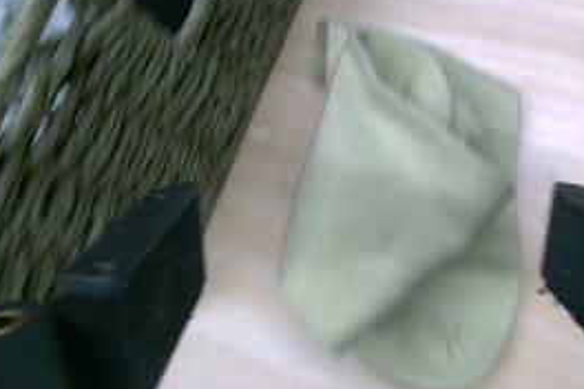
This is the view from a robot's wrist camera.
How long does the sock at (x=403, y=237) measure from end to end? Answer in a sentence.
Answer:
The maximum extent of the sock at (x=403, y=237) is roughly 13.4 cm.
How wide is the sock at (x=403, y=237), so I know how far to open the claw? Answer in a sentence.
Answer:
A grasp on the sock at (x=403, y=237) requires a jaw opening of about 8.4 cm.
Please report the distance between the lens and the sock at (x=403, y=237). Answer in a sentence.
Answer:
The camera is separated from the sock at (x=403, y=237) by 15.4 cm.
